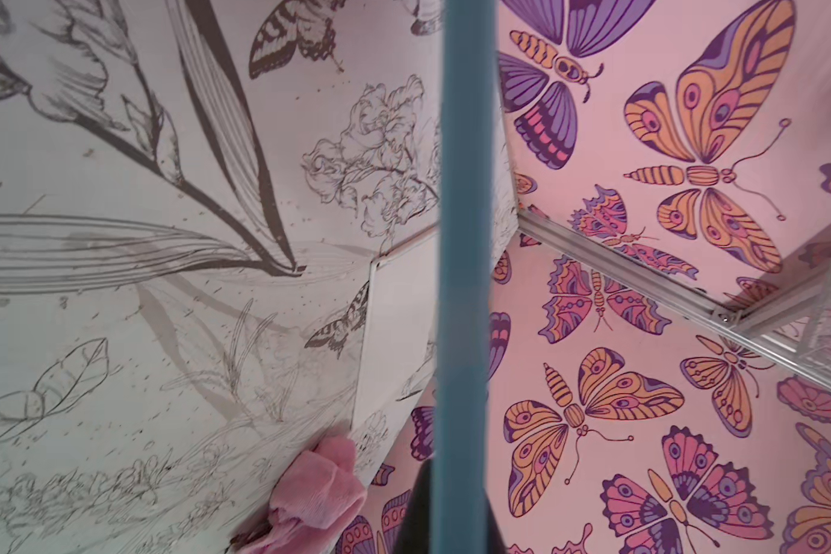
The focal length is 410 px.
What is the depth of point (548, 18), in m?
0.387
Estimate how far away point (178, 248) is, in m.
0.222
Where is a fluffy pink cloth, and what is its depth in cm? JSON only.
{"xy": [320, 493], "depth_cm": 41.3}
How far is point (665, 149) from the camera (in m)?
0.441
